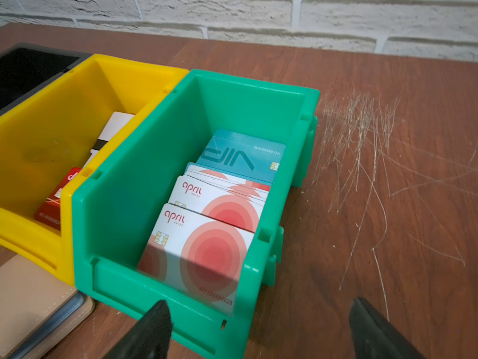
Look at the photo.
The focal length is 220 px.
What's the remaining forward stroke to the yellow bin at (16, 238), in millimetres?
60 mm
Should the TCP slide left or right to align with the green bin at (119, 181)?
left
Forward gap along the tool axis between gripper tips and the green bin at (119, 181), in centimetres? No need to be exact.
7 cm
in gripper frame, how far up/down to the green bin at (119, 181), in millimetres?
up: 25 mm
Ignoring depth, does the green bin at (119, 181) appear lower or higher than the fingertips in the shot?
higher
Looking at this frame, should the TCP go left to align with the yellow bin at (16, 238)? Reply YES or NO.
YES
